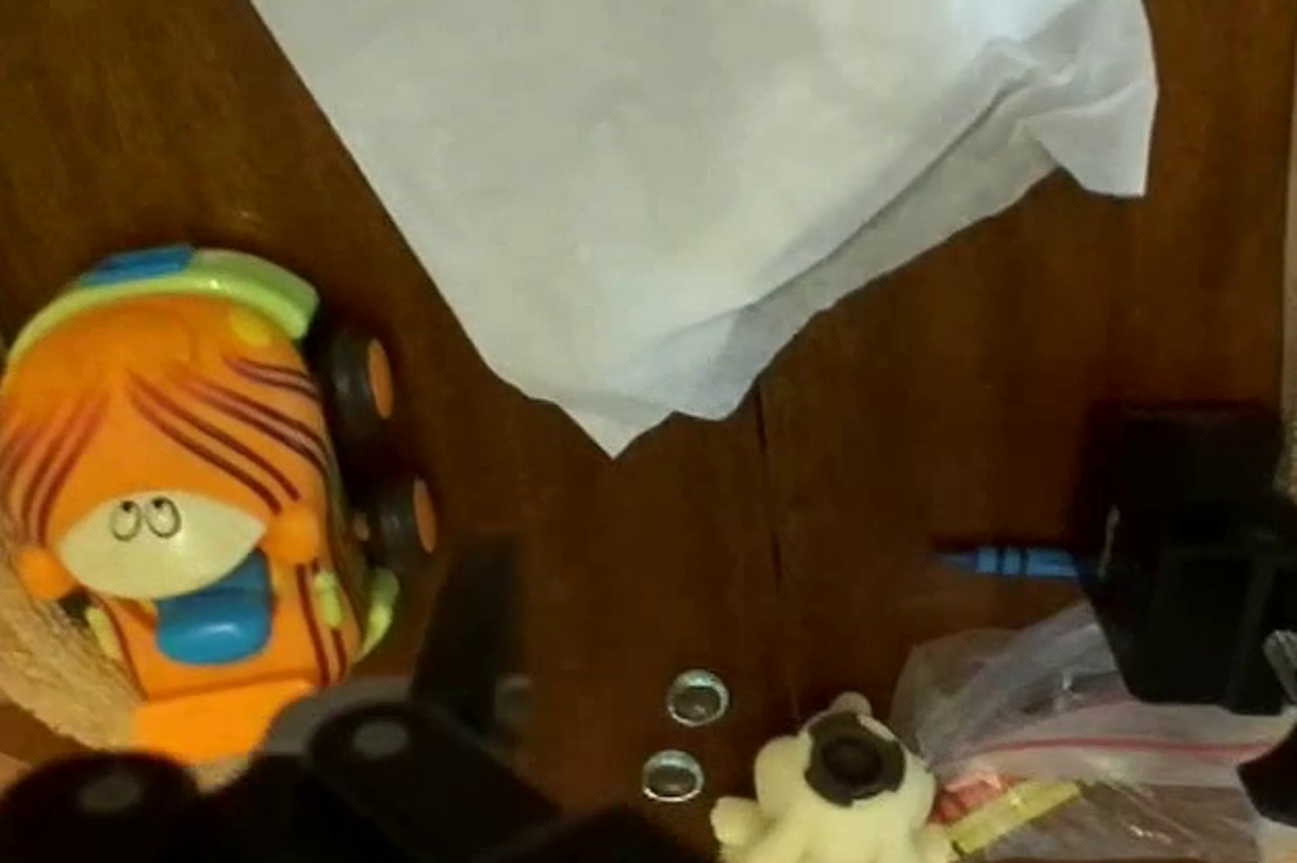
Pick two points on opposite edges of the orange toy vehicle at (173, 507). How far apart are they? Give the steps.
Real span ~ 9.7 cm
Edges: (42, 597), (386, 362)
Apparent span = sqrt((386 - 42)**2 + (597 - 362)**2) = 417 px
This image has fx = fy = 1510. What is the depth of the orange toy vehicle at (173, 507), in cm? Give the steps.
Depth = focal length * real span / apparent span = 1510 * 9.7 / 417 = 35.1 cm
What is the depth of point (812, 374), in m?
0.407
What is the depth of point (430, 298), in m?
0.392
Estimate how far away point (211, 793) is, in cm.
11.4
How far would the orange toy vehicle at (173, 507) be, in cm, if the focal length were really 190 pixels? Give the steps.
Depth = focal length * real span / apparent span = 190 * 9.7 / 417 = 4.4 cm
